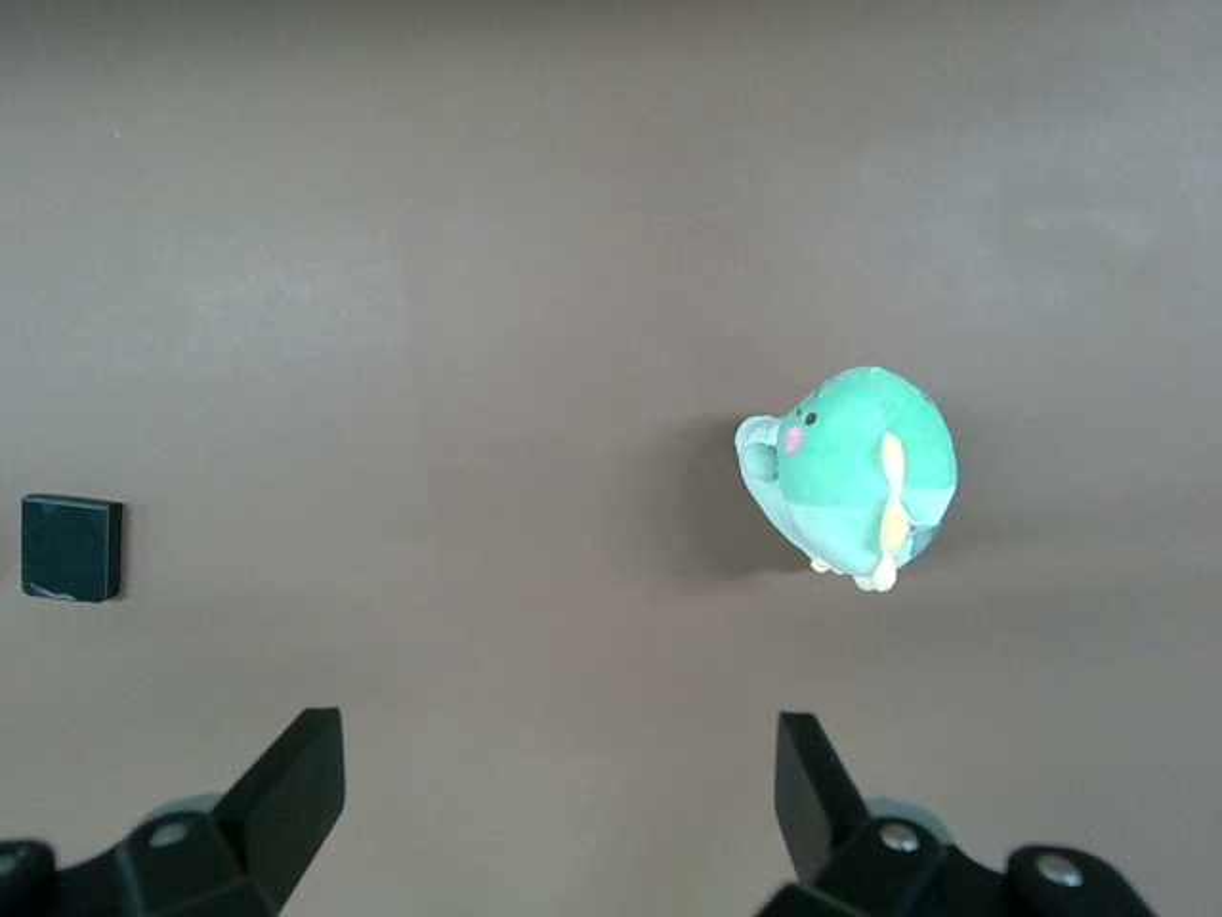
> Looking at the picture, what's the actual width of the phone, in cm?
7.8 cm.
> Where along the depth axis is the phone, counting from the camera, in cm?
60.2 cm.
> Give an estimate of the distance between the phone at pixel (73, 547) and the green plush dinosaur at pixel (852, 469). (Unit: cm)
61.3 cm.
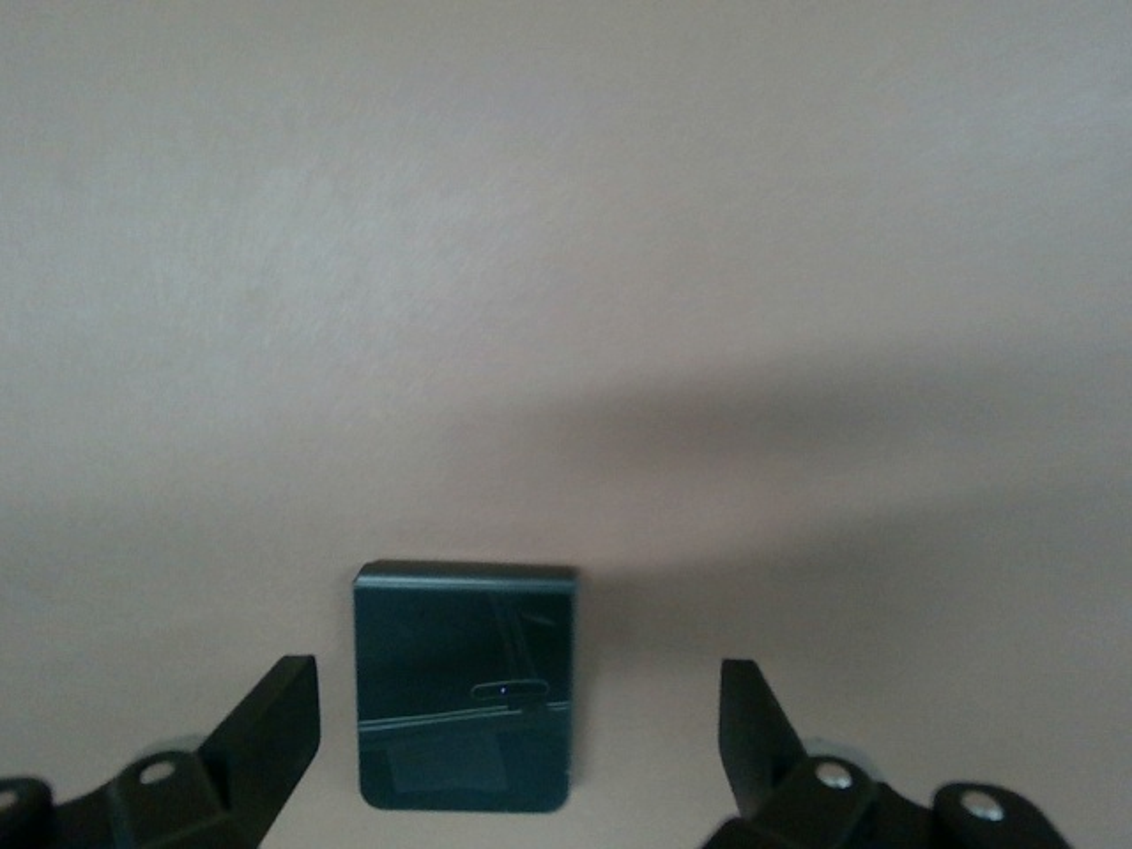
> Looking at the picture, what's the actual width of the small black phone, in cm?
7.1 cm.
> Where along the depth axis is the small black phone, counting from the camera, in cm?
22.5 cm.
